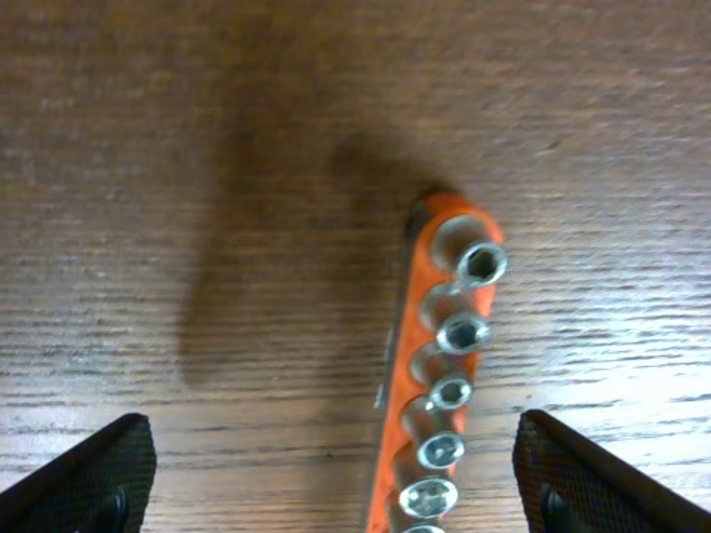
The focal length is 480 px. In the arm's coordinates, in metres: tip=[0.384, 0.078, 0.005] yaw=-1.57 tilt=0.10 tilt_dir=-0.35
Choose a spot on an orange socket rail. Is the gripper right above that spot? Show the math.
Orange socket rail: pixel (456, 264)
Spot straight below the gripper: (331, 390)
Error right in the picture ~ 0.020 m
Error up in the picture ~ 0.038 m
Picture right, in the arm's axes = (cos(yaw), sin(yaw)) = (cos(-1.57), sin(-1.57)) = (0.001, -1.000)
Picture up, in the arm's axes = (-sin(yaw), cos(yaw)) = (1.000, 0.001)
Move = error right * picture right + error up * picture up = 0.020 * (0.001, -1.000) + 0.038 * (1.000, 0.001) = (0.038, -0.020) m
Target = tip + move = (0.384, 0.078) + (0.038, -0.020) = (0.422, 0.058) m
Length of the move = sqrt(0.038**2 + (-0.020)**2) = 0.043 m
Lined up (within 0.02 m)? 0.043 >= 0.02, so no
